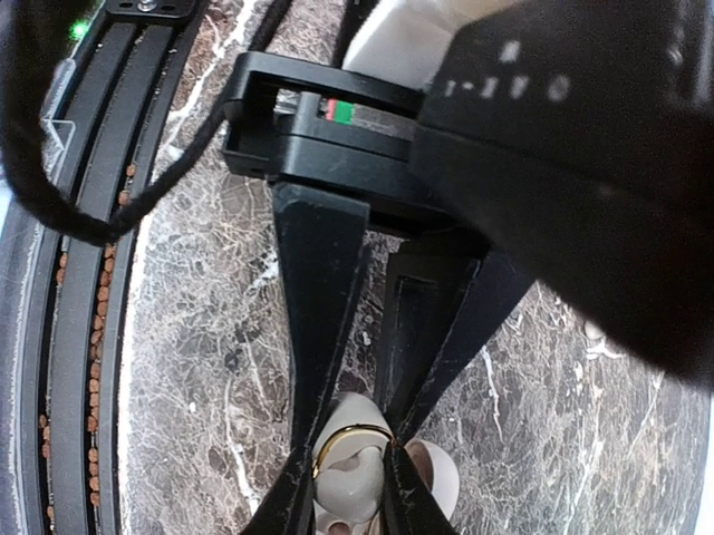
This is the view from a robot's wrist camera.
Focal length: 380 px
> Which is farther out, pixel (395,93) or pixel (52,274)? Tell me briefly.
Pixel (52,274) is deeper.
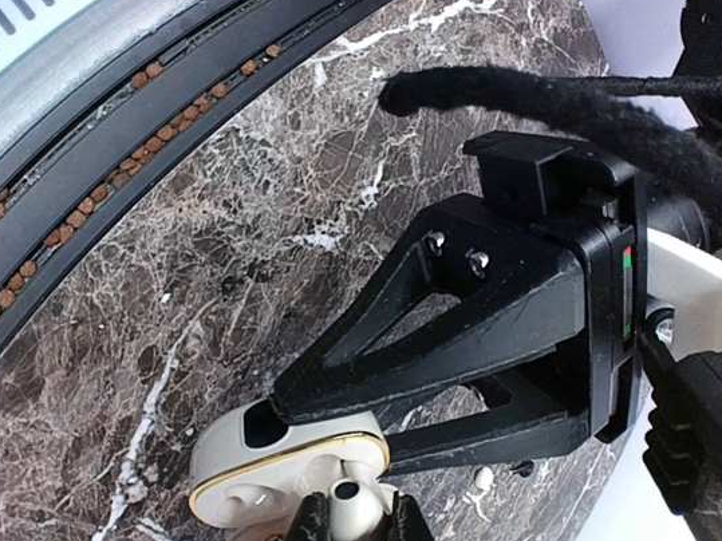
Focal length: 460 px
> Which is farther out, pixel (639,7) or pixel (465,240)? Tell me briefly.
Pixel (639,7) is deeper.
